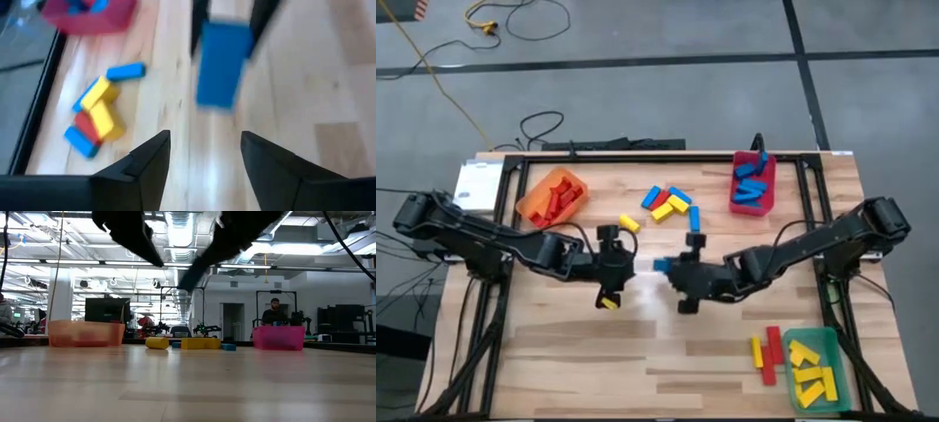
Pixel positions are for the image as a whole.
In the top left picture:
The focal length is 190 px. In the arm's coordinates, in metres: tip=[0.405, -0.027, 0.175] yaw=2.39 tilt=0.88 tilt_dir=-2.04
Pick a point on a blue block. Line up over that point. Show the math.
Blue block: at (220, 64)
Spot straight below the gripper: (238, 176)
Error right in the picture ≈ 0.013 m (measured in the arm's xy plane; from this camera angle, the point appears left of the landing spot)
Error up in the picture ≈ 0.048 m
Picture right, in the arm's axes = (cos(yaw), sin(yaw)) = (cos(2.39), sin(2.39)) = (-0.731, 0.683)
Picture up, in the arm's axes = (-sin(yaw), cos(yaw)) = (-0.683, -0.731)
Move = error right · picture right + error up · picture up = 0.013 · (-0.731, 0.683) + 0.048 · (-0.683, -0.731) = (-0.042, -0.026) m
Target = tip + move = (0.405, -0.027) + (-0.042, -0.026) = (0.363, -0.053) m
Distance to move = √((-0.042)² + (-0.026)²) = 0.049 m
Already lined up (within 0.02 m)? 0.049 ≥ 0.02, so no
